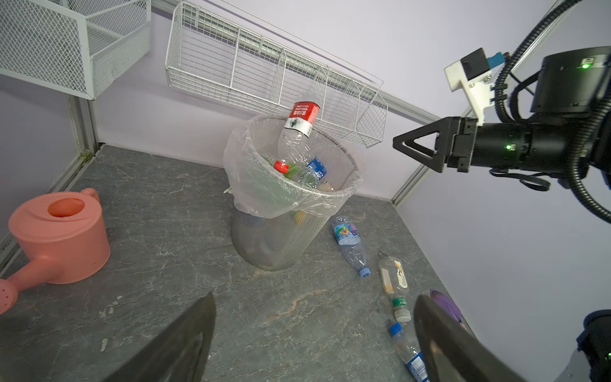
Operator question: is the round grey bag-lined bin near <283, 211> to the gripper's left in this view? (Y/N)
Y
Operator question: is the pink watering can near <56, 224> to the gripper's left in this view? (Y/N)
Y
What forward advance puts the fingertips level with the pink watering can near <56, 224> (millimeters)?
201 millimeters.
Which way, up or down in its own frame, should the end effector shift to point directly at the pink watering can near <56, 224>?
Go down.
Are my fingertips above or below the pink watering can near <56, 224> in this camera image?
The fingertips appear below the pink watering can near <56, 224> in the camera image.
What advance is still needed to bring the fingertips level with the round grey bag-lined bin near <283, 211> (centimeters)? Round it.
Something like 25 centimeters.
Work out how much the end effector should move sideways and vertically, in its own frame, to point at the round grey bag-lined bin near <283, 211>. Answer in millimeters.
Shift 43 millimeters left and 114 millimeters down.
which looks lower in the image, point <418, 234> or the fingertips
The fingertips are lower in the image.
